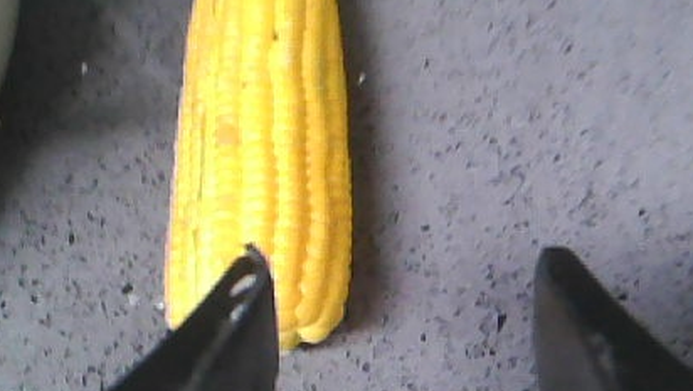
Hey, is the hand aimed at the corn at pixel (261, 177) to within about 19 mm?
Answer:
no
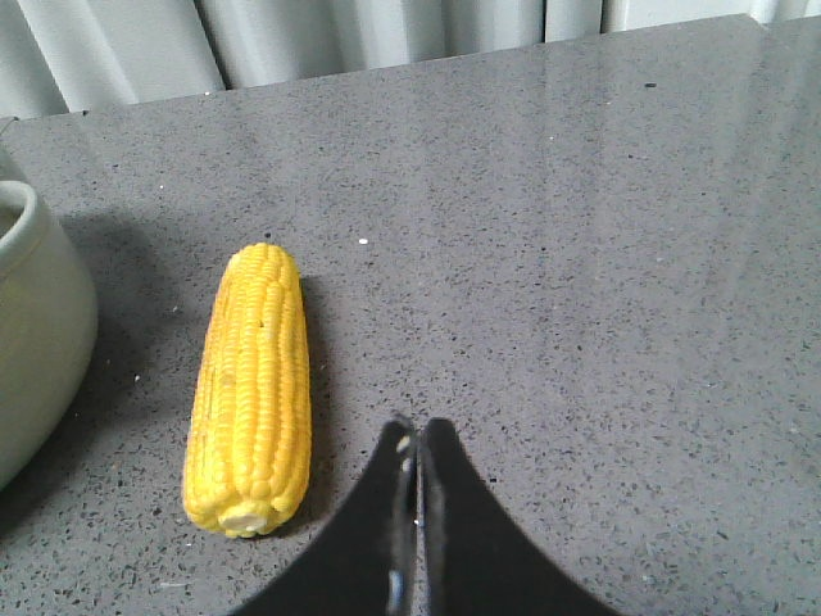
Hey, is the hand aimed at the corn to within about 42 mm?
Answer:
no
